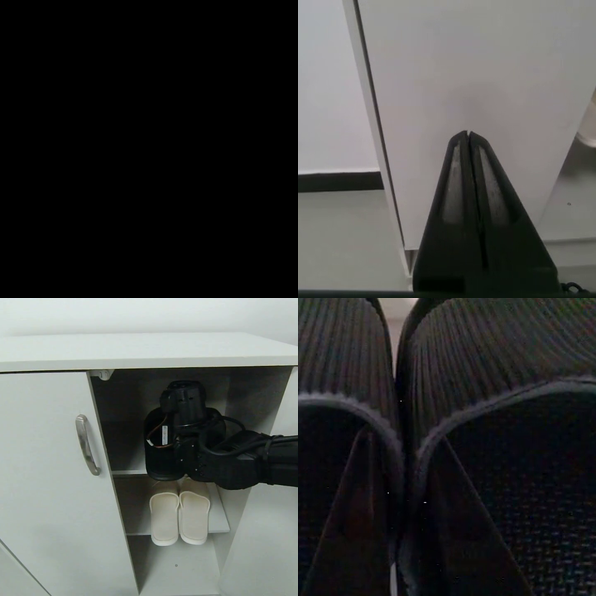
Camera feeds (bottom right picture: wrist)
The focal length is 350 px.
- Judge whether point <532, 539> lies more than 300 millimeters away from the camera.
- No
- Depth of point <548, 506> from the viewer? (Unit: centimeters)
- 13.1 centimeters
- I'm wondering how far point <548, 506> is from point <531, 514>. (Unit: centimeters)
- 0.7 centimeters
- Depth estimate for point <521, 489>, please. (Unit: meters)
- 0.131 meters
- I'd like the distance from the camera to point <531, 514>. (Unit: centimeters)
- 12.8 centimeters
